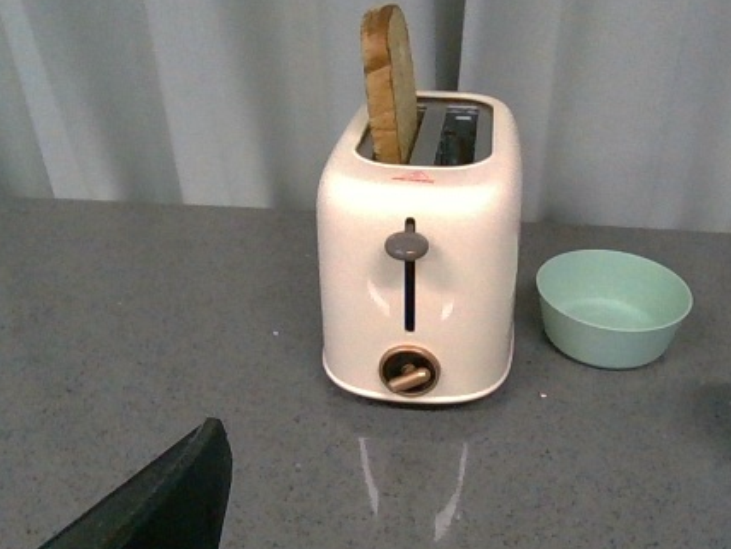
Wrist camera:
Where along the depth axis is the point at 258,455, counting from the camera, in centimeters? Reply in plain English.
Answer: The distance between the lens and the point at 258,455 is 43.8 centimeters.
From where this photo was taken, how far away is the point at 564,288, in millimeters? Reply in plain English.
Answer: The range from the camera to the point at 564,288 is 573 millimeters.
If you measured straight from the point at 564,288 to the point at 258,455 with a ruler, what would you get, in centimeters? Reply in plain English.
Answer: The straight-line distance between the point at 564,288 and the point at 258,455 is 29.3 centimeters.
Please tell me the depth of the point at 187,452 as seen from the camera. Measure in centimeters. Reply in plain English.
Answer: The z-distance from the camera to the point at 187,452 is 9.1 centimeters.
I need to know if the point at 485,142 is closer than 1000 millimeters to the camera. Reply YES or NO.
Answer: YES
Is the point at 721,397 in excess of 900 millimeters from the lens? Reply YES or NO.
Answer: NO
